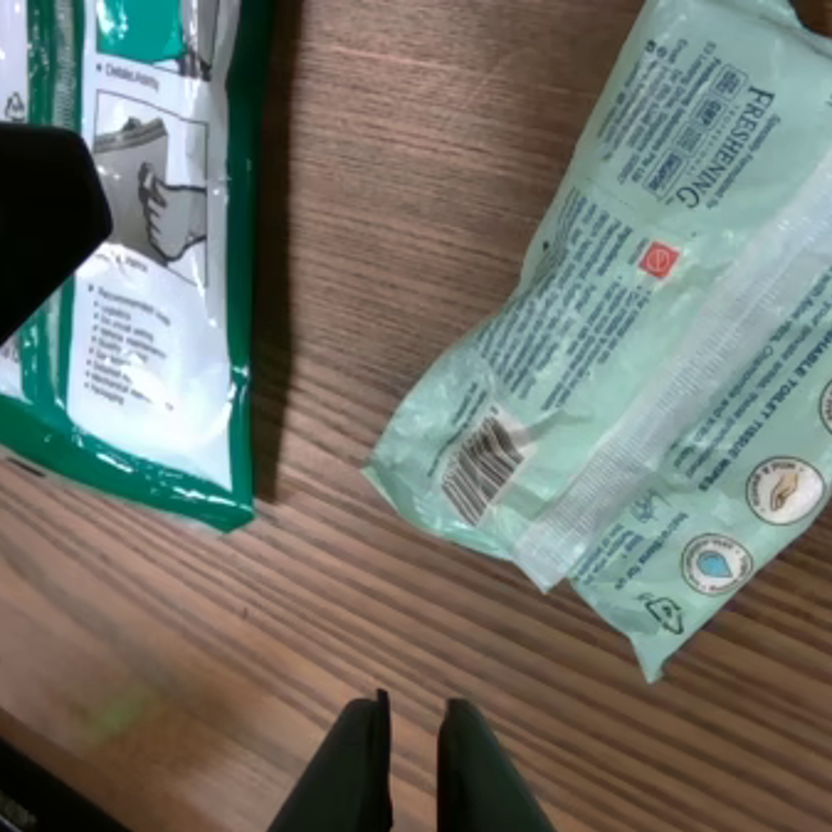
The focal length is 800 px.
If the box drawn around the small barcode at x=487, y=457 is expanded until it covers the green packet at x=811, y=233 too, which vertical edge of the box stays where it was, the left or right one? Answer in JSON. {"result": "left"}
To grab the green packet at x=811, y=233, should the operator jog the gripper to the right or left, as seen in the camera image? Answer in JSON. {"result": "right"}
